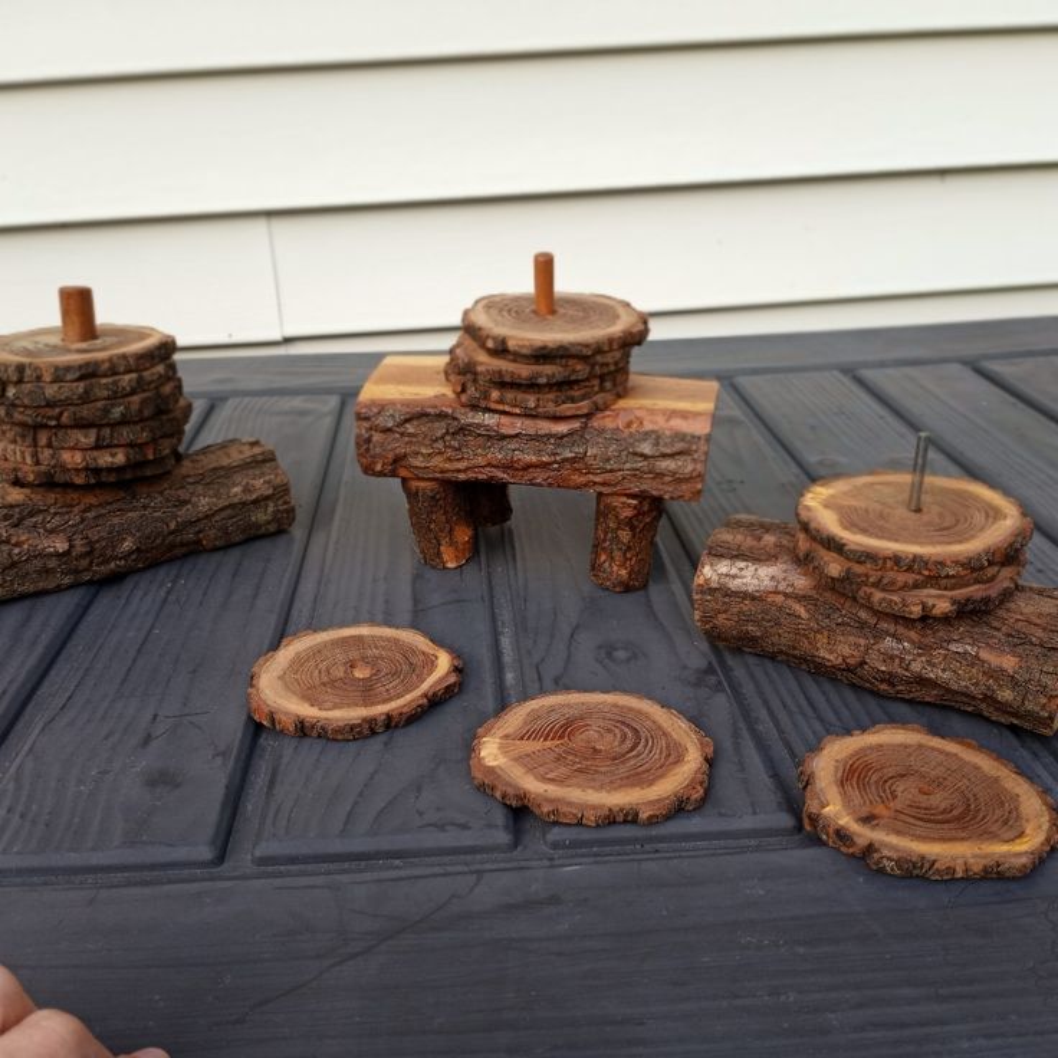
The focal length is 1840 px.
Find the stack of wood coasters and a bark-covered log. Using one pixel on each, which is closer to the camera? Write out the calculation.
Stack of wood coasters: pixel (914, 544), depth ≈ 78.2 cm
Bark-covered log: pixel (532, 443), depth ≈ 87.1 cm
Compare the depths: 78.2 < 87.1
Closer to the camera: stack of wood coasters
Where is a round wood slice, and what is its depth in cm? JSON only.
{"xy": [591, 758], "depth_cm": 74.0}
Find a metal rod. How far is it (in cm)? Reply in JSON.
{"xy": [919, 470], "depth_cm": 80.6}
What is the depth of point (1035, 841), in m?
0.693
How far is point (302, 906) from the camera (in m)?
0.675
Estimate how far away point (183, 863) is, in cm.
69.8
